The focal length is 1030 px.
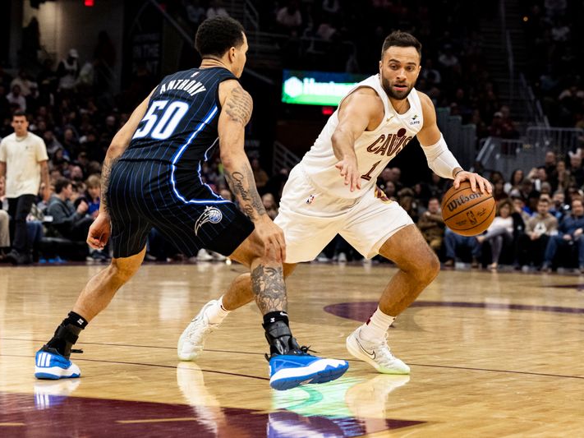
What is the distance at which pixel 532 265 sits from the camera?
17.3 m

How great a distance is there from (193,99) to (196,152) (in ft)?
0.82

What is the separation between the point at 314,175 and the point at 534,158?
1703 centimetres

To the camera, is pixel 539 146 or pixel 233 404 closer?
pixel 233 404

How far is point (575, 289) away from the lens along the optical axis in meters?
12.6

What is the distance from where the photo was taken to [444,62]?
25237 millimetres

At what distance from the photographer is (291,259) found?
232 inches

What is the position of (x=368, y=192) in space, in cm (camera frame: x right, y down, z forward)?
(43, -15, 585)

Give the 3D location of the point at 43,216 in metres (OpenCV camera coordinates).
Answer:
(-3.70, -0.04, 15.33)

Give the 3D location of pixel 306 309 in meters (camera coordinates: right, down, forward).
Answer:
(0.13, 0.79, 9.07)

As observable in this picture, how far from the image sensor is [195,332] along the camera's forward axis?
18.6 ft

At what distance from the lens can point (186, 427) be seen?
3818 millimetres

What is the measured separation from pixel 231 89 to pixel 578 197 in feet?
42.6

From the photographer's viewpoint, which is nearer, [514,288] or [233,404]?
[233,404]

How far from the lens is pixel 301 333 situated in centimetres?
720

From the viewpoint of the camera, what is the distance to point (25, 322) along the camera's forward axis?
288 inches

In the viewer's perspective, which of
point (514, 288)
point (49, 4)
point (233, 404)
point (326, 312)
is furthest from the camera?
point (49, 4)

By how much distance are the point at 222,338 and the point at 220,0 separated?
19125 millimetres

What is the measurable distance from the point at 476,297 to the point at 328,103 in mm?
13578

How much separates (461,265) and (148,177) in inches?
531

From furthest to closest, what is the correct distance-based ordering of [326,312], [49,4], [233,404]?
1. [49,4]
2. [326,312]
3. [233,404]

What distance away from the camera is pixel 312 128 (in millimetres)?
24858
